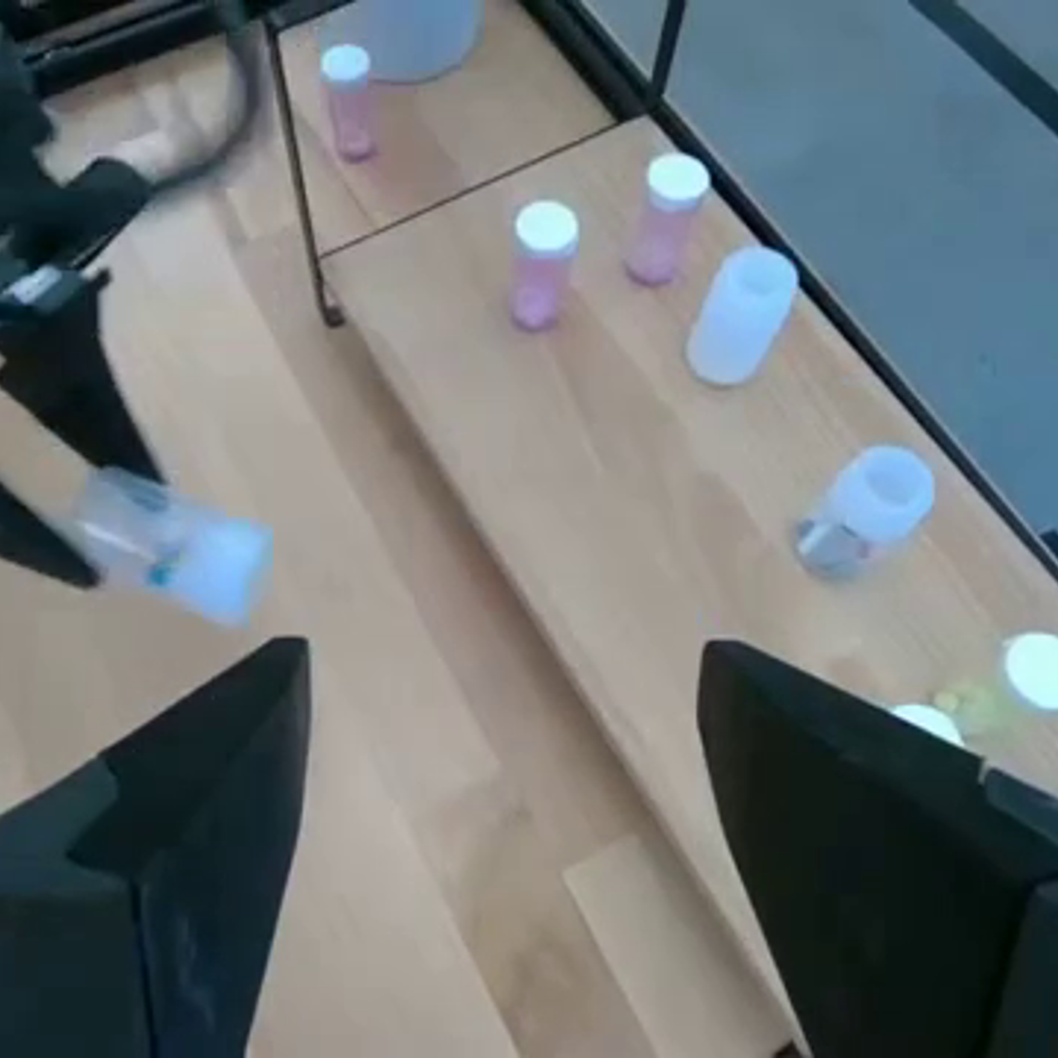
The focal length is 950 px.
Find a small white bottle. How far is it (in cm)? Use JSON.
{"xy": [756, 280], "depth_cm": 38.6}
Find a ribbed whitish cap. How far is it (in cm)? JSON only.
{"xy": [1044, 665], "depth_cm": 31.8}
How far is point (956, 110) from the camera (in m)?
1.689
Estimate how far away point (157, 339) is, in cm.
51.4
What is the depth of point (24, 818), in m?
0.064
